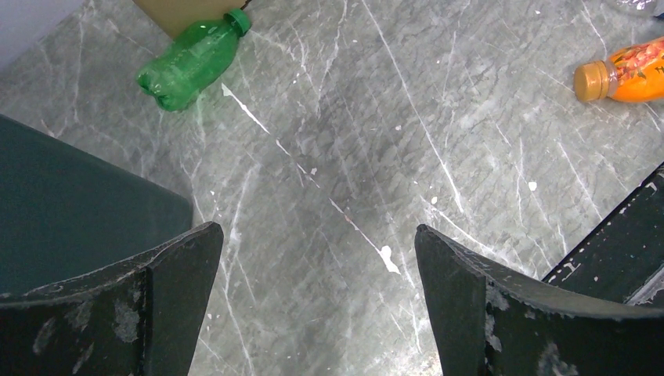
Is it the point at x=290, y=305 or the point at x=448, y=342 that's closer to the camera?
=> The point at x=448, y=342.
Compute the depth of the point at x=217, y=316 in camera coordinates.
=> 15.1 inches.
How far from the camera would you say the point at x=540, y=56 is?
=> 15.6 inches.
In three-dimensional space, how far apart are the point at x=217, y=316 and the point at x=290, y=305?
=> 3.4 inches.
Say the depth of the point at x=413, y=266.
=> 14.4 inches.
